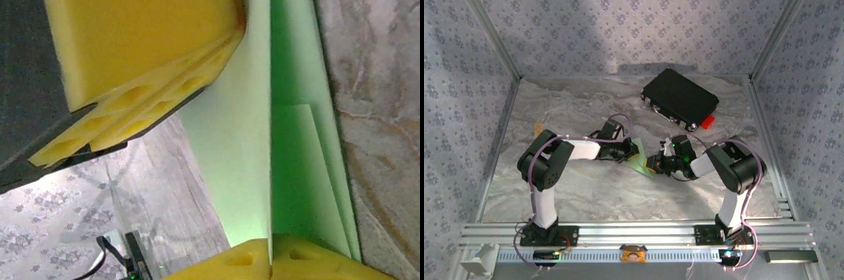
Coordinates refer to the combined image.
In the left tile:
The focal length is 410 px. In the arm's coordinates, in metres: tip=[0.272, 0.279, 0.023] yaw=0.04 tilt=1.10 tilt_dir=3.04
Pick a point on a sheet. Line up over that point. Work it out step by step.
Sheet: pixel (239, 61)
Going straight down, the gripper lands at: (306, 244)
Gap right in the image: about -0.025 m
Gap up in the image: about 0.041 m
Image right, in the arm's axes = (cos(yaw), sin(yaw)) = (cos(0.04), sin(0.04)) = (0.999, 0.040)
Image up, in the arm's axes = (-sin(yaw), cos(yaw)) = (-0.040, 0.999)
Move = gap right * image right + gap up * image up = -0.025 * (0.999, 0.040) + 0.041 * (-0.040, 0.999) = (-0.027, 0.040) m
Goal = tip + move = (0.272, 0.279) + (-0.027, 0.040) = (0.245, 0.319) m
Distance to move = sqrt((-0.027)^2 + 0.040^2) = 0.048 m
Lined up before moving (within 0.02 m)? 0.048 >= 0.02, so no
